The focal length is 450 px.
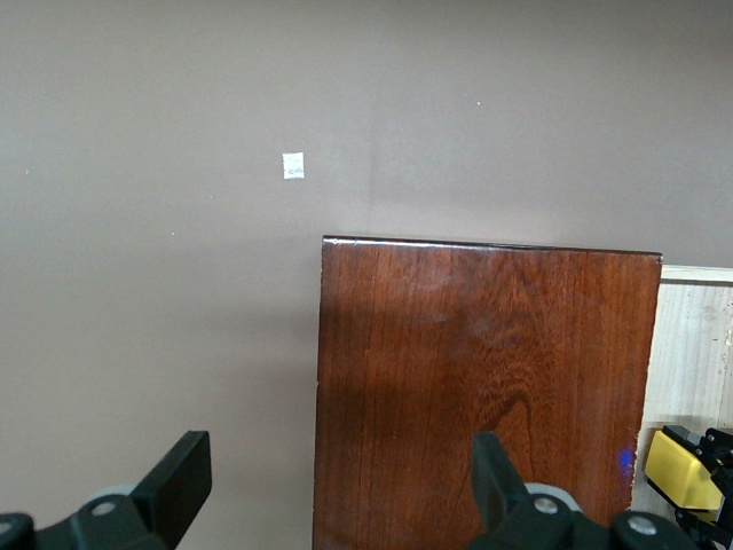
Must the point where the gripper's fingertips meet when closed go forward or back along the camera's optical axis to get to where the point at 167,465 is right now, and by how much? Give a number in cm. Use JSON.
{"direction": "back", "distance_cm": 3.8}

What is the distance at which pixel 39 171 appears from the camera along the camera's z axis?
52.4 cm

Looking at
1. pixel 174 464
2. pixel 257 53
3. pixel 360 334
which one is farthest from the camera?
pixel 257 53

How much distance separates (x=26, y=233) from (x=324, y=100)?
0.394 m

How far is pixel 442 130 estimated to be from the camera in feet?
1.718

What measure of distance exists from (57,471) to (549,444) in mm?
597

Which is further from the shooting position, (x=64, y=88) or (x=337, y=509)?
(x=64, y=88)

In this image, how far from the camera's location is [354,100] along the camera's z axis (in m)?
0.518

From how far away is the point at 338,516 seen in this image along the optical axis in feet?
1.160

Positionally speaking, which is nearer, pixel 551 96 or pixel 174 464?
pixel 174 464

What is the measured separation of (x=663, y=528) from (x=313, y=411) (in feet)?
1.636

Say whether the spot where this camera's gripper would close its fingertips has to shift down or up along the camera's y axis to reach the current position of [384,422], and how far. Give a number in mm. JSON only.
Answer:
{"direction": "down", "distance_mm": 48}

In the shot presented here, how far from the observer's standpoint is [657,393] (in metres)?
0.442

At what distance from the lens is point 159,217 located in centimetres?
53.2

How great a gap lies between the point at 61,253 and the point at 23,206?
7.0 cm

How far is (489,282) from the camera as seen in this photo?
0.333m

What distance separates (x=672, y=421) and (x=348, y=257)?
0.379 metres

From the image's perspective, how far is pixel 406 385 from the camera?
34.2 cm

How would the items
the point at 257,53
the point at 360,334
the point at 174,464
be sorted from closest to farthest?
1. the point at 174,464
2. the point at 360,334
3. the point at 257,53

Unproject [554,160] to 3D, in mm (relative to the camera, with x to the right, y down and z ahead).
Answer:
(221, -143, 529)

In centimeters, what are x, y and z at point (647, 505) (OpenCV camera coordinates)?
(28.9, 23.5, 45.8)

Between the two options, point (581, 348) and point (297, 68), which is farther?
point (297, 68)

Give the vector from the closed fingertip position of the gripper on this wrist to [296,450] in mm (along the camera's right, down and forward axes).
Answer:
(-84, 156, 401)

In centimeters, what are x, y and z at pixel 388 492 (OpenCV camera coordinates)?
(1.5, 16.9, 35.2)

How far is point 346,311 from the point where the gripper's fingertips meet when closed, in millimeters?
175

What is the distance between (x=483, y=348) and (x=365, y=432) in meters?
0.112

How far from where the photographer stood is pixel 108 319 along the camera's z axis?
54.5 centimetres
